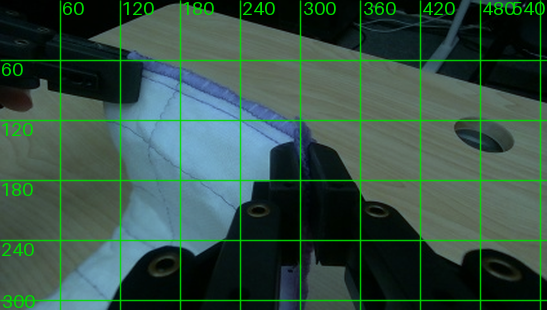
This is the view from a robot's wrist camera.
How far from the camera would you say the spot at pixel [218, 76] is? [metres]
About 0.358 m

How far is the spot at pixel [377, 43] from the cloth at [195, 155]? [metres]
About 1.764 m

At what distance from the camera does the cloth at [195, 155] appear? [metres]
About 0.116 m

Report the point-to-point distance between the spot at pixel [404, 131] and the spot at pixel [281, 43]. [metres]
About 0.227 m

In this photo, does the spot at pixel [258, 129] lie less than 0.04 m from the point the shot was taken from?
No

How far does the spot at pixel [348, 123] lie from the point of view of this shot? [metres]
About 0.287 m

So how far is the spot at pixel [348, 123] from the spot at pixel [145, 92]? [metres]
About 0.204 m

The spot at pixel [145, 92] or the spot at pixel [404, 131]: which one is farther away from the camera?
The spot at pixel [404, 131]

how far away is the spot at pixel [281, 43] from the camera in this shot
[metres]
About 0.412 m

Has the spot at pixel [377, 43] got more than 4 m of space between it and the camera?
No

